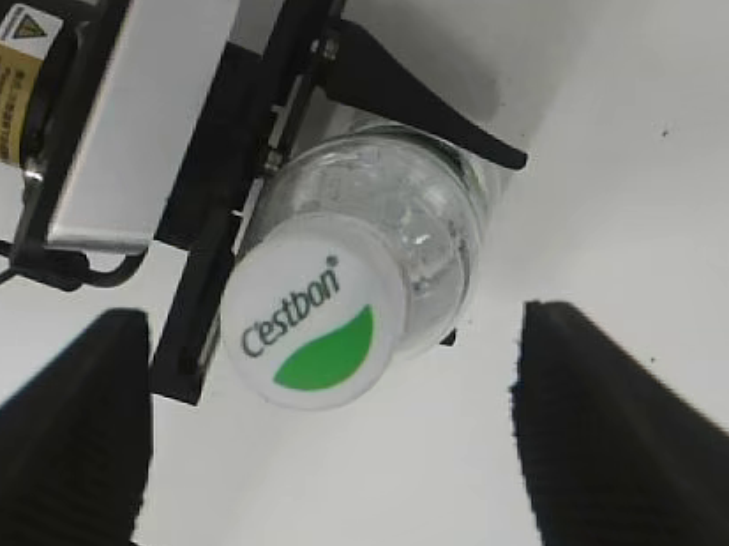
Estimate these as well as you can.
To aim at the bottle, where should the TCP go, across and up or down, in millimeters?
5mm to the right; 3mm up
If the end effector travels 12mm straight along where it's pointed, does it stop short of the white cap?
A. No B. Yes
B.
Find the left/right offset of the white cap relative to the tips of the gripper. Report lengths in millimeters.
3mm to the left
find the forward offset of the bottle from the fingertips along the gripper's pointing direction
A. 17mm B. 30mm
B.
